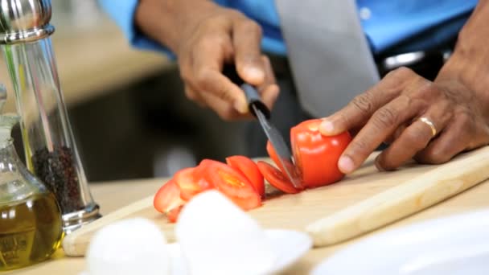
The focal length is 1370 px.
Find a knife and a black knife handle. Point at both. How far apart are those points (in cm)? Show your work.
Knife: pixel (266, 126), depth ≈ 137.7 cm
Black knife handle: pixel (247, 91), depth ≈ 147.1 cm
Gap in the image plane ≈ 4.3 cm
Depth gap = 147.1 − 137.7 = 9.4 cm
Distance = √(gap in the image plane² + depth gap²) = √(4.3² + 9.4²) = 10.3 cm
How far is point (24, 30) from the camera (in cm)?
127.2
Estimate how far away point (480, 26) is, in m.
1.43
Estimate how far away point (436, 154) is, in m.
1.30
